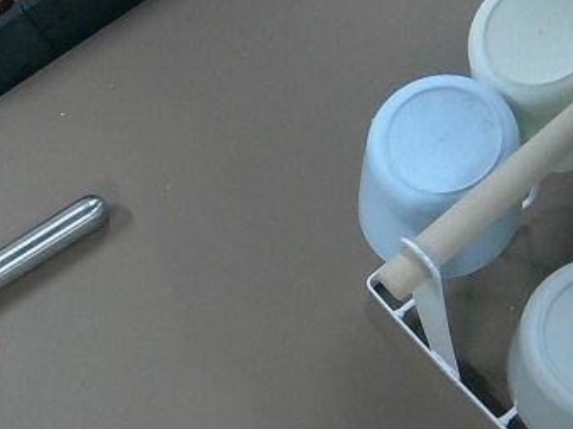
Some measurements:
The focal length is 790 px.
So how far is the point at (289, 44) from the point at (58, 90)?
a) 9.8 centimetres b) 18.1 centimetres
Answer:
b
What's the as-the-crow-flies distance from the point at (180, 169) to the point at (310, 53)?
a) 11.8 centimetres b) 6.0 centimetres
Answer:
a
What distance separates the point at (289, 44) from the camera?
a) 109.8 centimetres b) 54.9 centimetres
Answer:
b
Give the depth of the point at (87, 369) relative to the camera.
a) 33.8 centimetres b) 48.7 centimetres
Answer:
b
